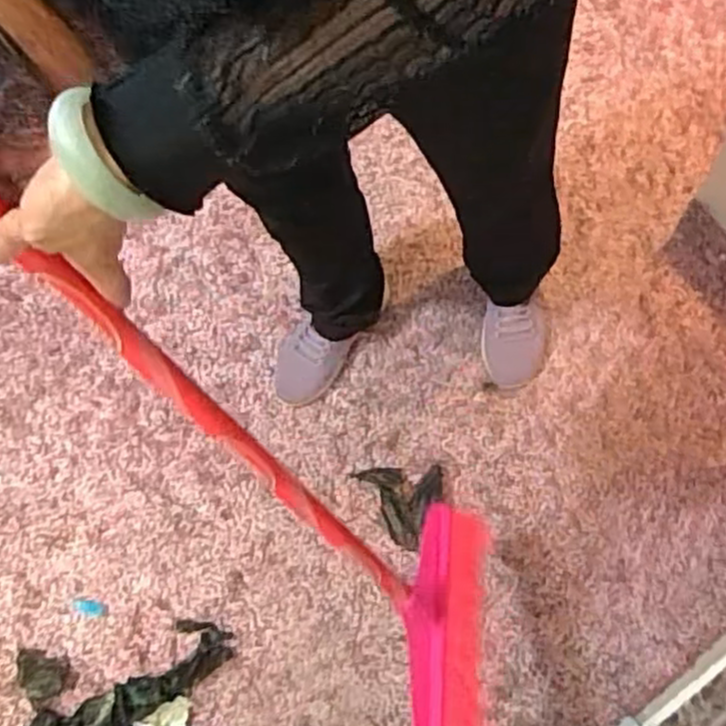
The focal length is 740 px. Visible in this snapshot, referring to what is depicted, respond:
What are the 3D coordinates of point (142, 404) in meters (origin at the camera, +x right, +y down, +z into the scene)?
(-0.322, 0.065, 1.183)

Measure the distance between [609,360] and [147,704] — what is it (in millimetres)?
803

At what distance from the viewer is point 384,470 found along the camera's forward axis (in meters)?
1.10

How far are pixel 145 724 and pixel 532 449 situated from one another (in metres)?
0.64

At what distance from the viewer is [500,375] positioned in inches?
43.30

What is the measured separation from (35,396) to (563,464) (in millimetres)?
810

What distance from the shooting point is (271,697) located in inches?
41.37

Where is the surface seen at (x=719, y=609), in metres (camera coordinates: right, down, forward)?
(0.495, 0.339, 0.963)

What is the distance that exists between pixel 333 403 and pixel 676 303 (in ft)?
1.78

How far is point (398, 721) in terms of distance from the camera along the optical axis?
101.5 cm

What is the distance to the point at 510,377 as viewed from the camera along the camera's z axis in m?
1.10

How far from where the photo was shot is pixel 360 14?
325 mm

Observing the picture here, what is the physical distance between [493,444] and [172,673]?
0.55 meters

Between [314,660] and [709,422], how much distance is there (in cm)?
65.9

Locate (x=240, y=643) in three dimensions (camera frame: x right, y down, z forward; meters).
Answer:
(-0.161, 0.395, 1.075)

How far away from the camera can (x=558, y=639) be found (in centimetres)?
99.7

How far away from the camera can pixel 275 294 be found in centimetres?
120.3

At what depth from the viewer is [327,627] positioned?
1066mm
